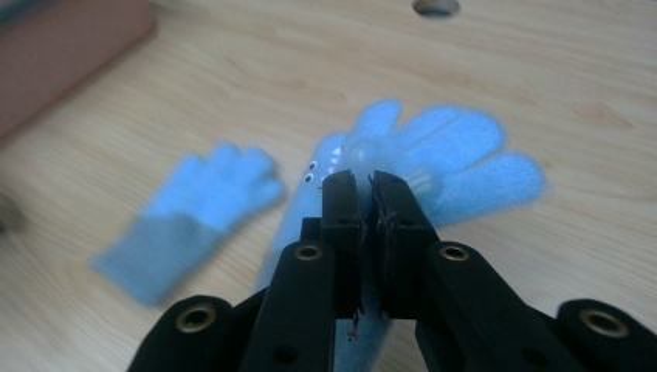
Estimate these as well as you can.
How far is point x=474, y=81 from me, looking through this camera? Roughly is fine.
29cm.
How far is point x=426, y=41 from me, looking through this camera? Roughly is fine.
33cm.
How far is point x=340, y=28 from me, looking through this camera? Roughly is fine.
35cm.
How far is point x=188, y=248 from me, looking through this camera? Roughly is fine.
22cm.
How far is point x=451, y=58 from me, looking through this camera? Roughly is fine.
31cm.
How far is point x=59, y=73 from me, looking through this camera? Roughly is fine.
31cm.
